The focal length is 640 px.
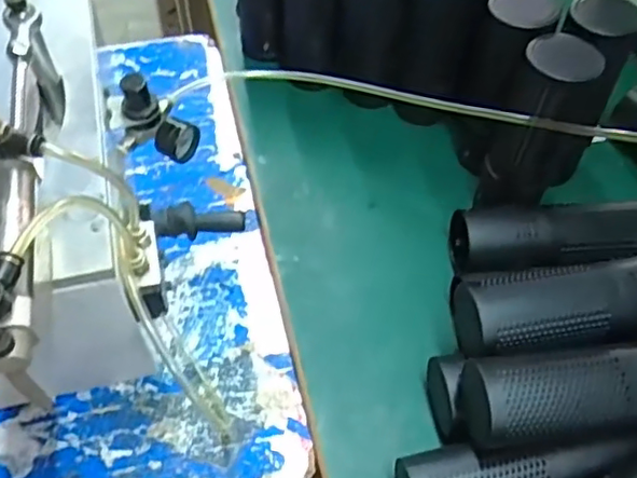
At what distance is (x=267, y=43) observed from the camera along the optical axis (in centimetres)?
66.5

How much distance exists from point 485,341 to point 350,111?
0.323m

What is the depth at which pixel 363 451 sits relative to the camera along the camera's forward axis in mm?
455

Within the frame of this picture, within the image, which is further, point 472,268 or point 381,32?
point 381,32

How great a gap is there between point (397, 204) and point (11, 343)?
1.210 feet

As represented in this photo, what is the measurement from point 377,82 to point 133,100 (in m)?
0.242

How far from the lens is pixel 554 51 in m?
0.451

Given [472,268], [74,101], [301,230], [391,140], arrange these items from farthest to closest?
[391,140], [301,230], [472,268], [74,101]

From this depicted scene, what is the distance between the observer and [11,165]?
1.109 feet

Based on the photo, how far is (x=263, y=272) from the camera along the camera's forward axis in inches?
22.10

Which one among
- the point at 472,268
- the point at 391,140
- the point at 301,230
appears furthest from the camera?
the point at 391,140

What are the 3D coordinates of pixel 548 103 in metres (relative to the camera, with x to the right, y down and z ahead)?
(0.164, -0.097, 0.455)

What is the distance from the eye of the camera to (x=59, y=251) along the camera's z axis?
1.257 ft

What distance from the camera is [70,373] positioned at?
480mm

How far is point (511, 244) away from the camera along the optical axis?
0.495 meters

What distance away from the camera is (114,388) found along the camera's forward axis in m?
0.497

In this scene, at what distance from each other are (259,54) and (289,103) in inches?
2.76

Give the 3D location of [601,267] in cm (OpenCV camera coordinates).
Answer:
(19.6, 1.9, 44.1)

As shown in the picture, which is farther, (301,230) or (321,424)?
(301,230)

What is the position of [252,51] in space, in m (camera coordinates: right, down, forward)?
(-0.070, -0.200, 0.680)

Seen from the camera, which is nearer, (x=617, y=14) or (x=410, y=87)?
(x=617, y=14)

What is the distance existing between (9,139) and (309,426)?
0.939 ft

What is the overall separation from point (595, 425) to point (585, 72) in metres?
0.233
